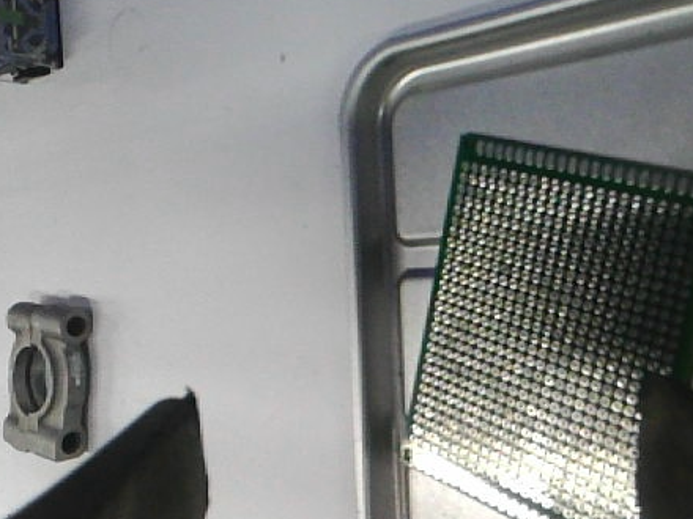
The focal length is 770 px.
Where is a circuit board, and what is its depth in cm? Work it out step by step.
Location: (578, 257)
Opposite edges: (514, 518), (600, 157)
Size in the image = sqrt((600 - 514)^2 + (518 - 157)^2) = 371 px
Actual size: about 8.0 cm
Distance = focal length * actual size / size in the image = 770 * 8.0 / 371 = 16.6 cm
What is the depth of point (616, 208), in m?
0.153
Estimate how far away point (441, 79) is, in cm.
18.3
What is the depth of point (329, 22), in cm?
20.8
